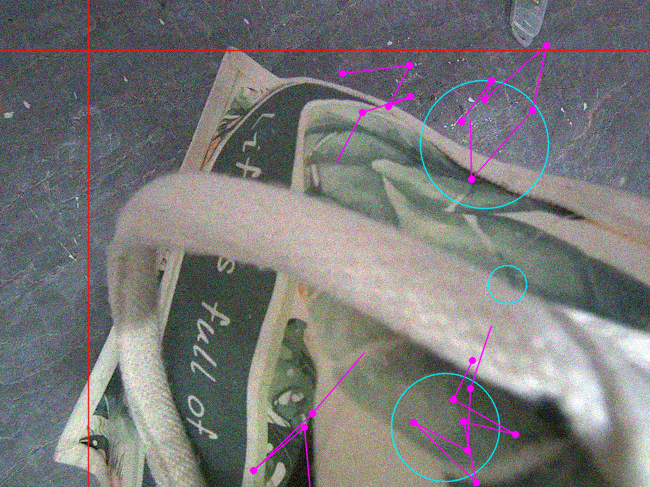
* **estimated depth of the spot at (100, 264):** 26.3cm
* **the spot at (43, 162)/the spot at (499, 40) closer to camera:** the spot at (43, 162)
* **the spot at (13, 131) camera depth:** 24.1cm
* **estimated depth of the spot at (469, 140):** 35.3cm
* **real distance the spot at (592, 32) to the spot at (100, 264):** 66.6cm
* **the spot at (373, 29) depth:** 31.2cm
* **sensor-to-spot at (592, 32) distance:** 39.8cm
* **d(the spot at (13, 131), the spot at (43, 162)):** 2.9cm
